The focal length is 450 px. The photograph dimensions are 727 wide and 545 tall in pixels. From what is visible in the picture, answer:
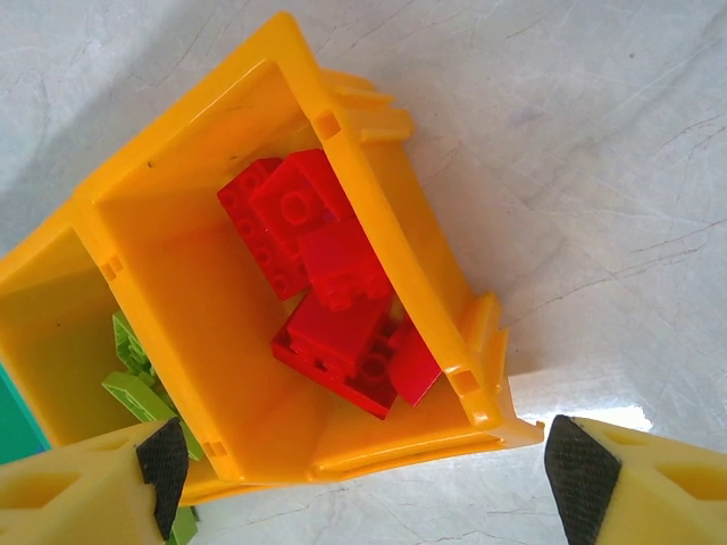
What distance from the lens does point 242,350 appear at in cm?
21.0

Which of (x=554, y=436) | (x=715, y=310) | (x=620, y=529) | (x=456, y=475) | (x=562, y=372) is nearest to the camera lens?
(x=620, y=529)

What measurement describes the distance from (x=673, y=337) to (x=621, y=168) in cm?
7.3

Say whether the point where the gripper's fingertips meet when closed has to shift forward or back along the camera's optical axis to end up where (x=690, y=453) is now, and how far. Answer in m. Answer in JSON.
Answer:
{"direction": "back", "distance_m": 0.021}

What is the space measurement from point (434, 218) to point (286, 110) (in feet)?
0.259

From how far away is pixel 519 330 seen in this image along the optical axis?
0.206m

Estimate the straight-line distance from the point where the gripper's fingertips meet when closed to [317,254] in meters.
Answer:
0.089

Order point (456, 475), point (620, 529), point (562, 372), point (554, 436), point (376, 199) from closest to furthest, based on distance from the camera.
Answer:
point (620, 529), point (554, 436), point (376, 199), point (562, 372), point (456, 475)

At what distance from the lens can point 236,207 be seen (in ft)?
0.714

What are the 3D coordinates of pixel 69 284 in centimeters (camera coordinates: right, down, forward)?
(-17.9, 0.6, 27.4)

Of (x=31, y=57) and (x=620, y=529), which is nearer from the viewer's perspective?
(x=620, y=529)

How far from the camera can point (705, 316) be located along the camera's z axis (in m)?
0.175

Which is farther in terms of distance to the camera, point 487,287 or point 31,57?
point 31,57

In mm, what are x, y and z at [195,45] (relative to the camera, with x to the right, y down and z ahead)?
(-83, -117, 227)

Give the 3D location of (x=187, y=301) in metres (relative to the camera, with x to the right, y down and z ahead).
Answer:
(-0.074, 0.012, 0.195)

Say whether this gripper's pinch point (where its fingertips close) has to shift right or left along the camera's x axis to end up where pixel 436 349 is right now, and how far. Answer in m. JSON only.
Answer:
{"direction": "right", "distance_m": 0.023}

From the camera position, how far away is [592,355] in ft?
0.644

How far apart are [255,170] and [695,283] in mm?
191

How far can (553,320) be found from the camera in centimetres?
19.8

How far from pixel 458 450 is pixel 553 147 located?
132 mm

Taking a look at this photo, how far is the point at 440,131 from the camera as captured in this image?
0.193m

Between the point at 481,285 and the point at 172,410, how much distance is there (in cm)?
18.1

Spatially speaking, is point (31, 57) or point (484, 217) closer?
point (484, 217)

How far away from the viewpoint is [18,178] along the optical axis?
12.37 inches

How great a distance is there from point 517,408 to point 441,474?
0.206 feet

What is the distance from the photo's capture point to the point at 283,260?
21.5 cm

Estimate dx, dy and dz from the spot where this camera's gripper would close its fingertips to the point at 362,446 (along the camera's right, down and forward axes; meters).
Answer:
(0.001, 0.046, 0.115)
